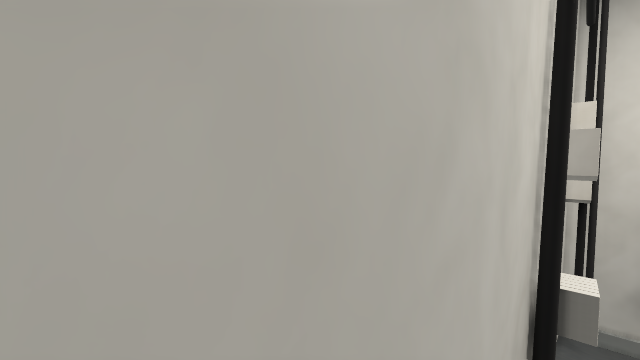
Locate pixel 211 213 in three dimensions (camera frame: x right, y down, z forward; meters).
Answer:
(-0.058, 0.018, 0.160)

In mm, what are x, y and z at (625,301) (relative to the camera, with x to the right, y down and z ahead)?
(2685, 1068, 2649)

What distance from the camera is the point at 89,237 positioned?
12.1cm

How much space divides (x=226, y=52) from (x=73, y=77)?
71 millimetres

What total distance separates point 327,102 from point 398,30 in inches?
5.50

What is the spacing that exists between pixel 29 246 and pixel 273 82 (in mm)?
138

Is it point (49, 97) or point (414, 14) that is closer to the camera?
point (49, 97)

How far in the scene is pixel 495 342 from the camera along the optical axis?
2.365ft

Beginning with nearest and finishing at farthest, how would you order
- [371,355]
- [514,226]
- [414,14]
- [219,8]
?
[219,8], [371,355], [414,14], [514,226]

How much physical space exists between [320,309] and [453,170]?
0.310m

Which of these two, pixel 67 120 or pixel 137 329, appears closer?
pixel 67 120

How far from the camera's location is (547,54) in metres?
1.234

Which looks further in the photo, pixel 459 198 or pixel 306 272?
pixel 459 198

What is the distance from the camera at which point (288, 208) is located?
0.202m

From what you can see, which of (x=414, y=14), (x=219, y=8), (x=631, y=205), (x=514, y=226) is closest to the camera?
(x=219, y=8)

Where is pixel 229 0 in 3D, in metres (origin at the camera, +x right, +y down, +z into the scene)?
(-0.049, -0.097, 0.163)

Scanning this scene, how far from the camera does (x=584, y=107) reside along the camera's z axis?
96.44 inches

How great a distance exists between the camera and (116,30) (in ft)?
0.410

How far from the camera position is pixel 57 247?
4.50 inches

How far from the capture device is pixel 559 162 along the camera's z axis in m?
1.176

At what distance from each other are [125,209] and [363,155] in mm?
186

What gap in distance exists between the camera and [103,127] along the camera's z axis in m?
0.123

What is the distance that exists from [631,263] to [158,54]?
3857 millimetres
